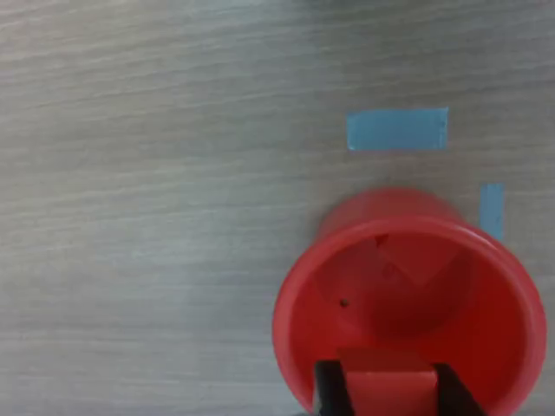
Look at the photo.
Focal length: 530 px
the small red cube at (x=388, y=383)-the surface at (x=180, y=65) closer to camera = the small red cube at (x=388, y=383)
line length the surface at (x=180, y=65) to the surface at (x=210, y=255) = 3.7 inches
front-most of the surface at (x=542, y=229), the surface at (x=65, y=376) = the surface at (x=542, y=229)
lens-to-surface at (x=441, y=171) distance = 9.6 inches
